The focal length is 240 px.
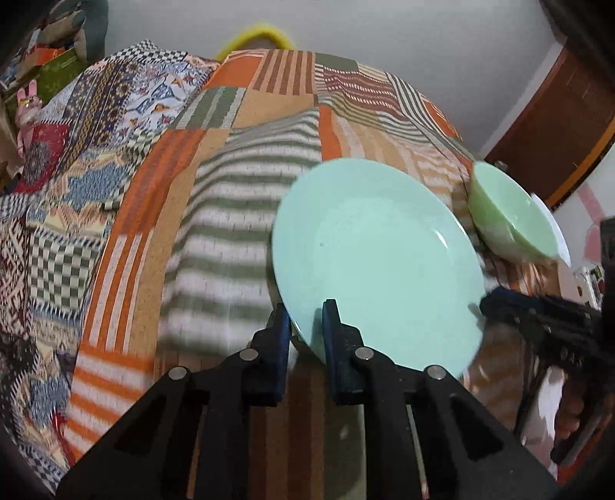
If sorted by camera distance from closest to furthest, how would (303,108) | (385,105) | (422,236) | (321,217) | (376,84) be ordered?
(321,217), (422,236), (303,108), (385,105), (376,84)

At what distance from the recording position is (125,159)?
0.30 metres

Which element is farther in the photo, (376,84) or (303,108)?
(376,84)

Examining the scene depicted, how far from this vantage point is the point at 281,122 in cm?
23.9

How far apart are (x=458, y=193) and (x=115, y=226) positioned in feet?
1.24

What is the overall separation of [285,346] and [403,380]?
0.05 metres

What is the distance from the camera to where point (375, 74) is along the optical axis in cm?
46.7

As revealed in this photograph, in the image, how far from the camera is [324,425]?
0.334 feet

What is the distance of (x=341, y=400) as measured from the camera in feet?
0.21

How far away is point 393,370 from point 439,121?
2.014 feet

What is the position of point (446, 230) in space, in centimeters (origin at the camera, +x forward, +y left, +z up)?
(18.4, -12.2, 1.6)

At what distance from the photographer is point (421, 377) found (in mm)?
65

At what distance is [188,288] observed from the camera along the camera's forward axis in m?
0.12

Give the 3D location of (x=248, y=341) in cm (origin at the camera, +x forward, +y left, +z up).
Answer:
(11.7, 3.2, -5.0)

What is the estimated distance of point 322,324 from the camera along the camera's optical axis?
111 millimetres

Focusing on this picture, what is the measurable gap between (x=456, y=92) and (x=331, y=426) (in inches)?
77.56

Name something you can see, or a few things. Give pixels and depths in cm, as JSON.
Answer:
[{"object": "round mint-green ceramic plate", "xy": [379, 265], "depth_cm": 15.5}, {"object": "patchwork striped bedspread", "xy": [245, 215], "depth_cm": 15.5}]

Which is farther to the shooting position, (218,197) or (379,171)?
(379,171)
